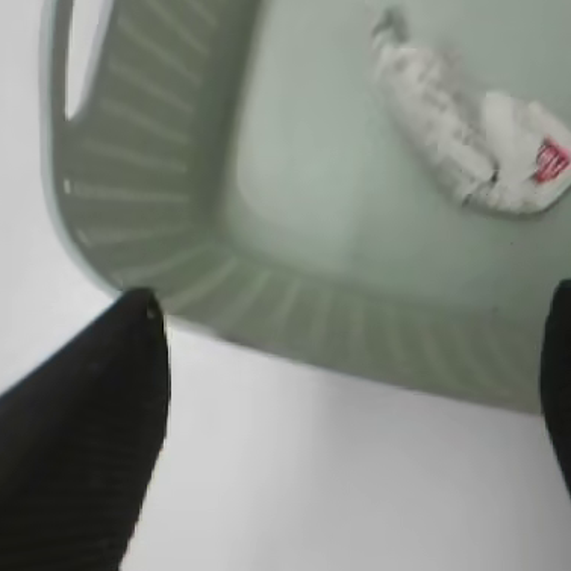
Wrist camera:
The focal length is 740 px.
1. Straight-line distance, gripper fingertips to the paper near (464, 135), in millimeters? Answer in a sentence.
That's about 110 mm.
